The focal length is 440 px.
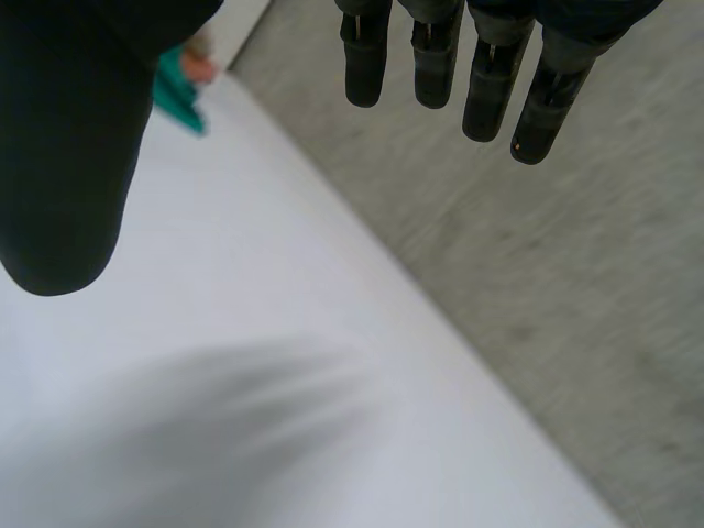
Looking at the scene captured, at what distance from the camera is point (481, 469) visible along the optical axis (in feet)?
1.27

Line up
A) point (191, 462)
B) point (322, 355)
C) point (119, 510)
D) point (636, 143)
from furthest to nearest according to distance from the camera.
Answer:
point (636, 143) → point (322, 355) → point (191, 462) → point (119, 510)

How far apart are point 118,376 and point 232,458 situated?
0.234 feet

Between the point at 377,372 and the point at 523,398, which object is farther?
the point at 523,398

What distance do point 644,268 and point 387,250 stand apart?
351 mm

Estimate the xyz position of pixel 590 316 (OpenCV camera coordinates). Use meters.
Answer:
(0.310, 0.072, 0.553)

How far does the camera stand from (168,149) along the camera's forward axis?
1.441 ft

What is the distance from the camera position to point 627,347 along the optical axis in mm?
529

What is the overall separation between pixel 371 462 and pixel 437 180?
47.7cm

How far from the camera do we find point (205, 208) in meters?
0.40

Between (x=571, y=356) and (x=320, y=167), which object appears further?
(x=320, y=167)

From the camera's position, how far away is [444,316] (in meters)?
0.65

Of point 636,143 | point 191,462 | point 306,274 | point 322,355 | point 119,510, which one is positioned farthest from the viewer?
point 636,143

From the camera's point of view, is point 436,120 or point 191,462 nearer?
point 191,462

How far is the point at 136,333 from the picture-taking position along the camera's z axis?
0.24 meters

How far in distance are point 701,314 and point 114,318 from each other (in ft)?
1.95

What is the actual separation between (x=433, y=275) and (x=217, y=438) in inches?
19.26

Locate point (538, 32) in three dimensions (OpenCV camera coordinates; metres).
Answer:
(0.268, -0.321, 0.605)

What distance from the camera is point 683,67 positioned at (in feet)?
1.69

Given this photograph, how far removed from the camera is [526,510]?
1.262 feet

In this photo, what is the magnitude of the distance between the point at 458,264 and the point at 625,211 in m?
0.22

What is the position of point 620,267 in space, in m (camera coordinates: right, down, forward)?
(0.341, 0.009, 0.538)

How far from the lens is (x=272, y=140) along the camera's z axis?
2.426 ft
